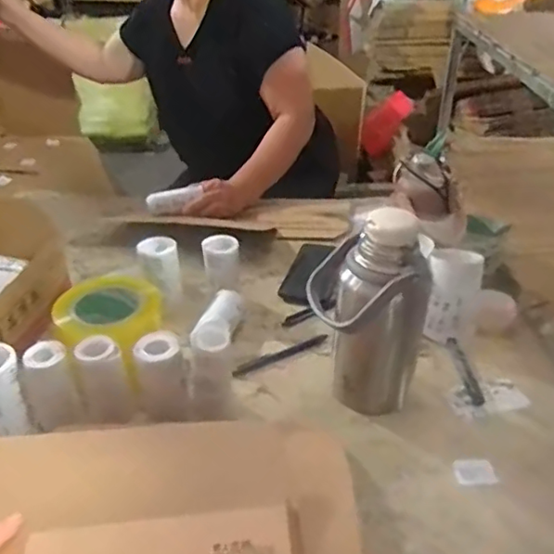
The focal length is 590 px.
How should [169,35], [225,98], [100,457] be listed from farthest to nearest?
1. [225,98]
2. [169,35]
3. [100,457]

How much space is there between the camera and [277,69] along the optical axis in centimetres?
127.5

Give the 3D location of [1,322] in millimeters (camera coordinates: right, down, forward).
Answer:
(-329, 54, 707)

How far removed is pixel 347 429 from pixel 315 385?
0.227 ft

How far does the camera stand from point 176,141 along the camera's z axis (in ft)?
5.12

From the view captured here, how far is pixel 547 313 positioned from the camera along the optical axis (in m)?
0.84

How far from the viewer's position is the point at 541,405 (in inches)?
27.69

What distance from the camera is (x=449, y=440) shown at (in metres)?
0.66

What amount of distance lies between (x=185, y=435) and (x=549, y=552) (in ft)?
1.16

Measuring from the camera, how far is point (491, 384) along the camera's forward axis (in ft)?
2.44

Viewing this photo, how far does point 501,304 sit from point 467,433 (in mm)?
246

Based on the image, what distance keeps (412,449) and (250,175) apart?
2.418 feet

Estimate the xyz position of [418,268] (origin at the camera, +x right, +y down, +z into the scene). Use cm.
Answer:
(14.2, -0.8, 59.5)

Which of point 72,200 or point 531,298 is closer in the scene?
point 531,298

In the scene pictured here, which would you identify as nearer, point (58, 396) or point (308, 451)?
point (308, 451)

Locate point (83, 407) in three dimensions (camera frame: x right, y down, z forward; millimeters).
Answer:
(-219, 148, 668)

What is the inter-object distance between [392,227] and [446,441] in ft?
0.83

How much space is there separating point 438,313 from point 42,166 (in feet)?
3.84

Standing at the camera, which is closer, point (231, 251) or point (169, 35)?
point (231, 251)

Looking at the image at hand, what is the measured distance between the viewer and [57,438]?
0.56 m

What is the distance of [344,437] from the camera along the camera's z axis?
0.66 meters

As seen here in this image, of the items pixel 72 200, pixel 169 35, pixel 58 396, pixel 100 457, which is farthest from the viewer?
pixel 169 35

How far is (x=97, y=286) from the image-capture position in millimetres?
750
